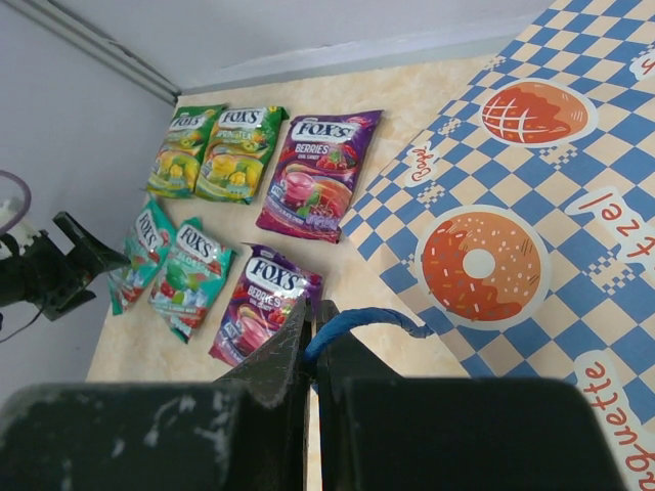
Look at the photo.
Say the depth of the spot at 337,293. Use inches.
approximately 17.6 in
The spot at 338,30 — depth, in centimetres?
approximately 51.0 cm
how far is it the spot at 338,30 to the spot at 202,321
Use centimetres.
approximately 42.6 cm
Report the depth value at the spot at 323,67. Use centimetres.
approximately 55.2 cm
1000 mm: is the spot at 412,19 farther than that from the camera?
no
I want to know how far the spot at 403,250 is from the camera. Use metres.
approximately 0.178 m
